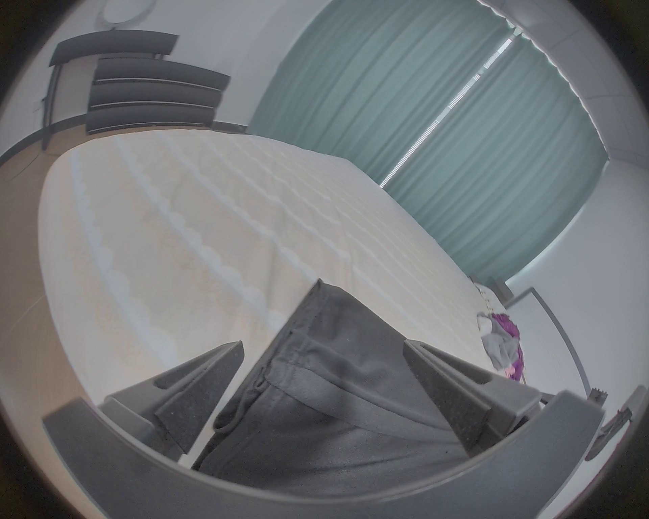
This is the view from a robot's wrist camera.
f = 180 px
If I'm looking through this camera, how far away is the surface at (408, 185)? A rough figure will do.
~137 centimetres.
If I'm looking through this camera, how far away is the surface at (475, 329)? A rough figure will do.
~49 centimetres.
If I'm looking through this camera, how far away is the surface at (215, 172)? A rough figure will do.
~22 centimetres.
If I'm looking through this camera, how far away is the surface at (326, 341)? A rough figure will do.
~15 centimetres.
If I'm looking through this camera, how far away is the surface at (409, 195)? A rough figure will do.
~140 centimetres.
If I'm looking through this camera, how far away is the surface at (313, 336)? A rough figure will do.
~14 centimetres.
